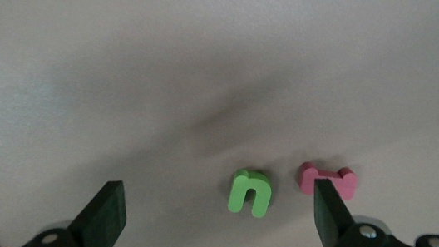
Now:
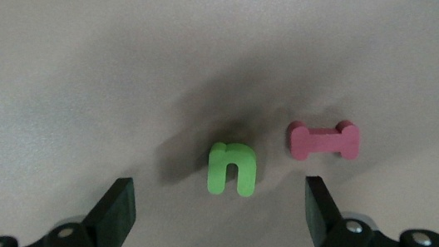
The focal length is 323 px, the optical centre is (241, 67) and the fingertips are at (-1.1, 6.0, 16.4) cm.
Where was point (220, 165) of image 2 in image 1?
[242, 189]
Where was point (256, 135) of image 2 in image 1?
[273, 169]
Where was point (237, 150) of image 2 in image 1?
[257, 178]
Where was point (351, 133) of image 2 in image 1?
[350, 180]
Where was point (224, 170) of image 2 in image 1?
[244, 193]
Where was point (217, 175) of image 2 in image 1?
[237, 197]
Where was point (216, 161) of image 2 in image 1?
[239, 185]
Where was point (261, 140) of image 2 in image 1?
[277, 174]
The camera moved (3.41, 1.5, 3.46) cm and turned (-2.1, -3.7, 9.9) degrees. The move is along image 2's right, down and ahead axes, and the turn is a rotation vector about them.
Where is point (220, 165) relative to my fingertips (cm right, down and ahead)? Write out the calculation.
Match in image 1: (242, 189)
Lens distortion: small
Without the rotation = (242, 189) rotated by (2.1, 3.7, -9.9) degrees = (282, 172)
Disparity in x = 282 - 220 = 62 px
Pixels from centre = 282 - 241 = 41 px
Depth = (focal length × move right - pixels from centre × move ahead) / disparity = (323 × 3.41 - 41 × 3.46) / 62 = (1101.43 - 141.86) / 62 = 959.57 / 62 = 15.5 cm
Right of the camera = (x - centre x) × depth / focal length = (220 - 241) × 15.5 / 323 = -1.0 cm
Down from the camera = (y - centre y) × depth / focal length = (165 - 67) × 15.5 / 323 = 4.7 cm
Offset = (right, down, depth) - fingertips = (-1.0, 4.7, 15.5) - (-1.1, 6.0, 16.4) = (0.1, -1.3, -0.9) cm
Is that point where the fingertips would close? maybe
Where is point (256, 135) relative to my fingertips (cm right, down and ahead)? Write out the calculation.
Match in image 1: (273, 169)
Lens distortion: small
Without the rotation = (273, 169) rotated by (2.1, 3.7, -9.9) degrees = (310, 148)
Disparity in x = 310 - 256 = 54 px
Pixels from centre = 310 - 241 = 69 px
Depth = (focal length × move right - pixels from centre × move ahead) / disparity = (323 × 3.41 - 69 × 3.46) / 54 = (1101.43 - 238.74) / 54 = 862.69 / 54 = 16.0 cm
Right of the camera = (x - centre x) × depth / focal length = (256 - 241) × 16.0 / 323 = 0.7 cm
Down from the camera = (y - centre y) × depth / focal length = (135 - 67) × 16.0 / 323 = 3.4 cm
Offset = (right, down, depth) - fingertips = (0.7, 3.4, 16.0) - (-1.1, 6.0, 16.4) = (1.8, -2.6, -0.4) cm
Is that point where the fingertips would close? no
